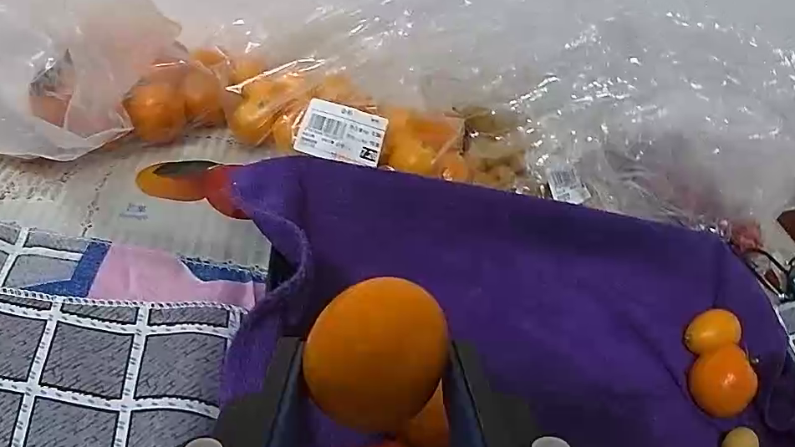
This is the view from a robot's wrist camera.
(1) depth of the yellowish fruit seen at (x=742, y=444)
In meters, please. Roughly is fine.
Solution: 0.20 m.
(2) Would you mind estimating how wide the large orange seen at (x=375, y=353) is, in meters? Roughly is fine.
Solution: 0.03 m.
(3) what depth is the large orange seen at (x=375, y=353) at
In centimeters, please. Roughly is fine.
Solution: 10 cm.
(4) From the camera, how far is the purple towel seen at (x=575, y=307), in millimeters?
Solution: 285 mm.
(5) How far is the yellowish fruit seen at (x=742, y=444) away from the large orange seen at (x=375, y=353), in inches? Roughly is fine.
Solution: 9 in.
